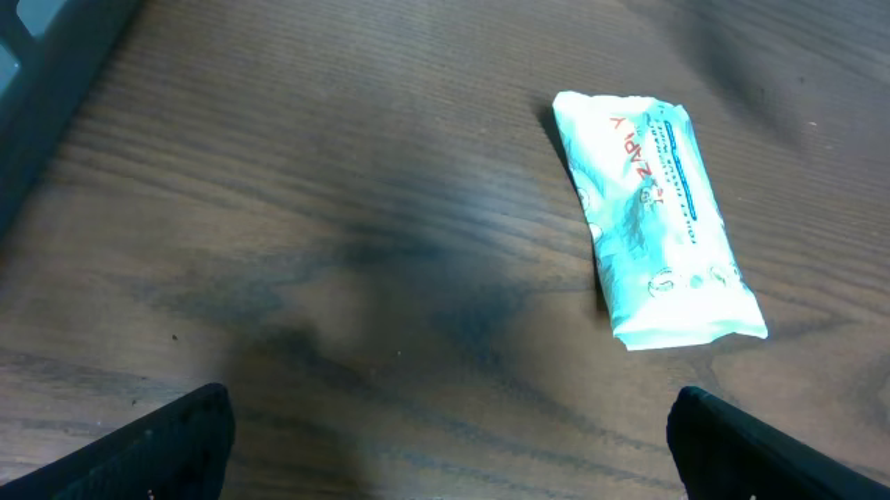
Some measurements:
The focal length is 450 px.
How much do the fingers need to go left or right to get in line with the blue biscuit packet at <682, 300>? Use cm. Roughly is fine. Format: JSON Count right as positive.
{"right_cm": 10}
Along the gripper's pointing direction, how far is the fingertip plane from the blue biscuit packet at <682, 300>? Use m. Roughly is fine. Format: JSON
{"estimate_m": 0.08}
